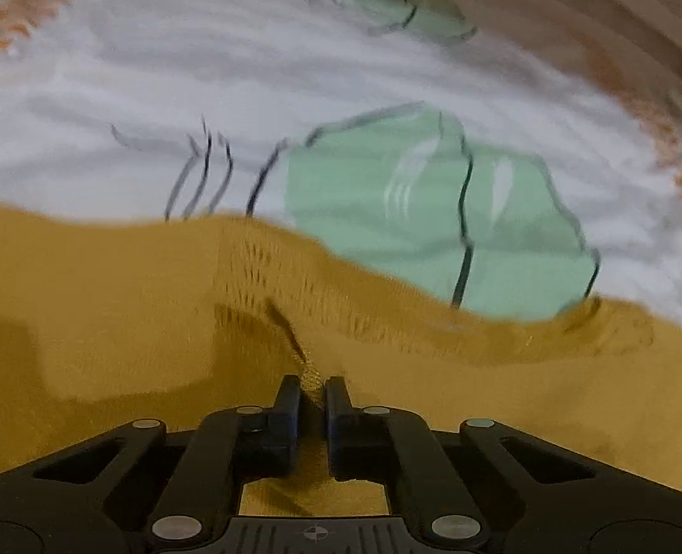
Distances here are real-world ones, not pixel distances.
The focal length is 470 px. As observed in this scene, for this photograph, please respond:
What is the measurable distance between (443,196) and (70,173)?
23.1cm

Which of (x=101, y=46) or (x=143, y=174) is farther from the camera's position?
(x=101, y=46)

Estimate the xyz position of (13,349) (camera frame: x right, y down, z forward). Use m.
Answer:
(-0.126, 0.028, 0.149)

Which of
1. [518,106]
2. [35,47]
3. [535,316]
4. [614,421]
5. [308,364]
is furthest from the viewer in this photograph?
[518,106]

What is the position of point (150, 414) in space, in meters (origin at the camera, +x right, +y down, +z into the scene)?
(-0.068, 0.050, 0.156)

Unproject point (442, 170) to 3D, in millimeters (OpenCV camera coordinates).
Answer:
(70, -73, 314)

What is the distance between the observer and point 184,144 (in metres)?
0.265

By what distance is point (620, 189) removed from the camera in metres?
0.412

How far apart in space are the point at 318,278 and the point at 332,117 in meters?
0.151

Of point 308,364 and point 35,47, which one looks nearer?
point 308,364

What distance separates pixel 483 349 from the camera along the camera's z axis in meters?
0.230

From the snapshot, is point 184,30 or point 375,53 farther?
point 375,53

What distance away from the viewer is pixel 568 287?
0.282 meters

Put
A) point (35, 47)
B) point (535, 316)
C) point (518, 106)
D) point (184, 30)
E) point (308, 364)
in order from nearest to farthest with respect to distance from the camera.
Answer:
point (308, 364) < point (535, 316) < point (35, 47) < point (184, 30) < point (518, 106)

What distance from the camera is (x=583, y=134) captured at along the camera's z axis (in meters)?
0.465

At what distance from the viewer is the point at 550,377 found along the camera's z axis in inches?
8.85

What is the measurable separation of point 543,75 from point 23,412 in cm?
69.3

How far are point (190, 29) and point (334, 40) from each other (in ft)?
0.479

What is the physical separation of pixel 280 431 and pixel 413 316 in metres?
0.141

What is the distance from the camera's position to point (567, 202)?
34.7 cm

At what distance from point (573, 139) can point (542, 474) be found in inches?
18.16

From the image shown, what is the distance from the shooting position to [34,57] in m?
0.285

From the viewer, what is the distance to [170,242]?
214mm
